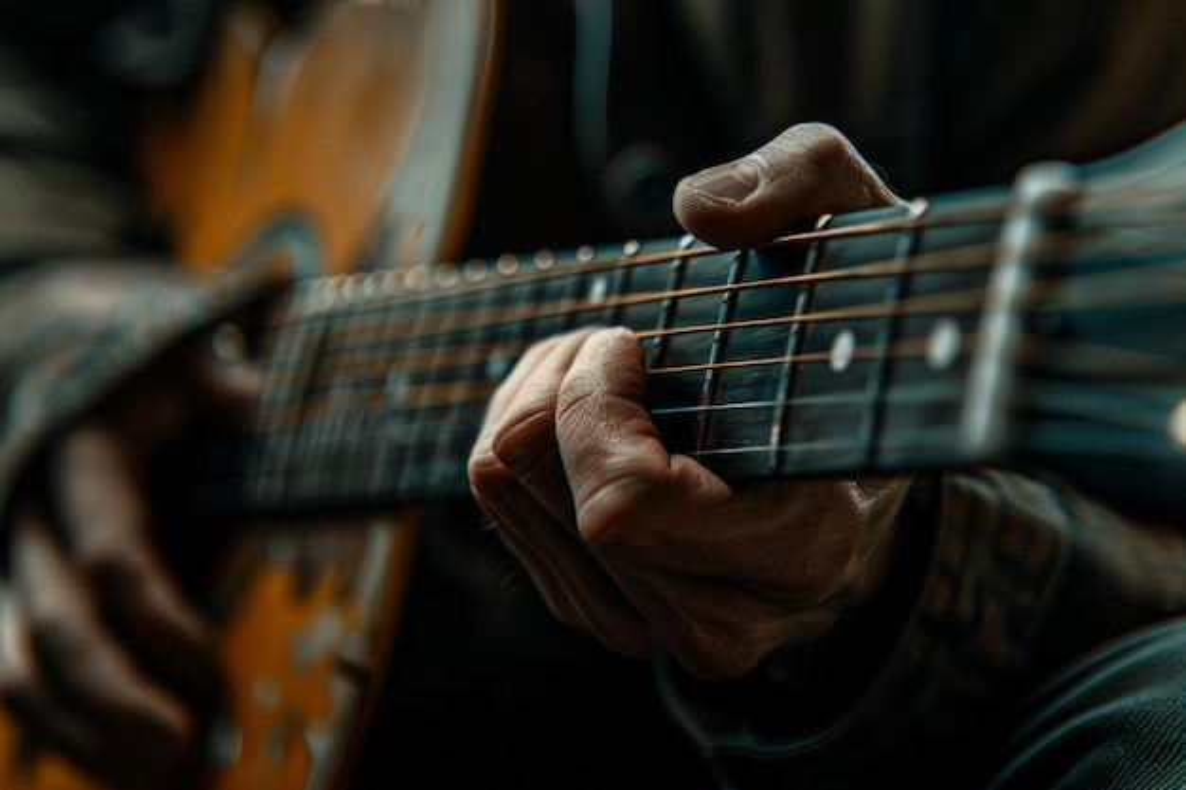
[request] camera to the guitar neck seen at (696, 319) longer than camera to point (300, 421)?
[reply] No.
[request] Report the depth value at point (1050, 671). (in cm)
[reply] 48.9cm.
[request] In the actual world, point (1050, 671) is how far from the guitar neck seen at (696, 319) (cm)?
[reply] 12.0cm.
[request] Need to know if point (518, 105) is further from the camera than point (1071, 656).
[reply] Yes.
